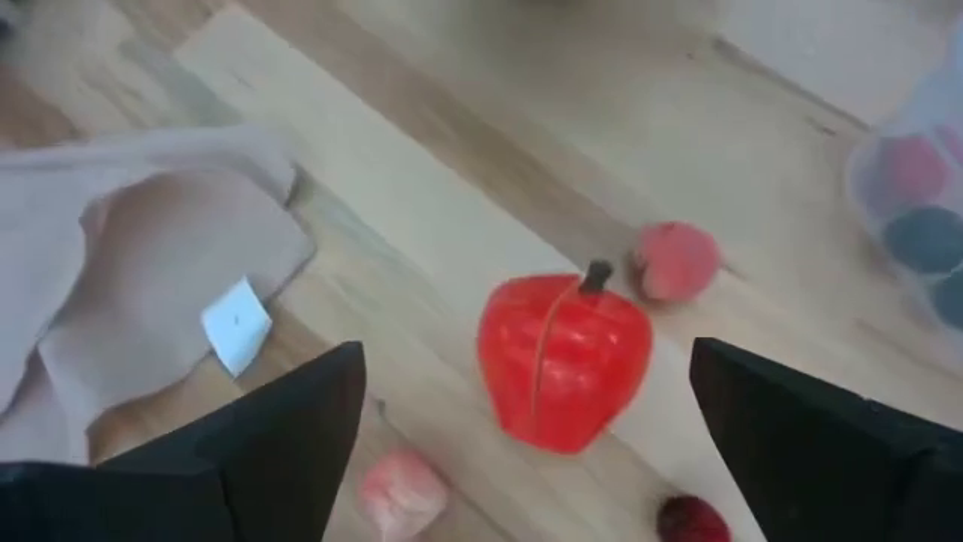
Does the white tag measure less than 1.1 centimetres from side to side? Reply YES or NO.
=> NO
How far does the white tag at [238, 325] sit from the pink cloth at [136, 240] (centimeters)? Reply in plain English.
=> 6.4 centimetres or so.
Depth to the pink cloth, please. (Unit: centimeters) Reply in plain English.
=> Close to 21.4 centimetres.
